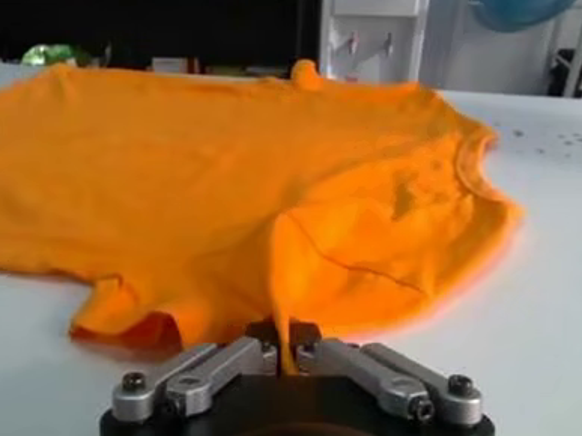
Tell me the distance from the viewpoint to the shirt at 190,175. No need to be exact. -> 38 centimeters
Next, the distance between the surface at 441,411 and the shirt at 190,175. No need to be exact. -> 28 centimeters
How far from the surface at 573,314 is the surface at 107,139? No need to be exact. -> 38 centimeters
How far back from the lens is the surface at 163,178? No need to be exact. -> 38 centimeters
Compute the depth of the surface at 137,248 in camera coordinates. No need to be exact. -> 29 centimeters
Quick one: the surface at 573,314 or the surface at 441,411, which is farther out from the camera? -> The surface at 573,314
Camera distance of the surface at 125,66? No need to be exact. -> 198 centimeters
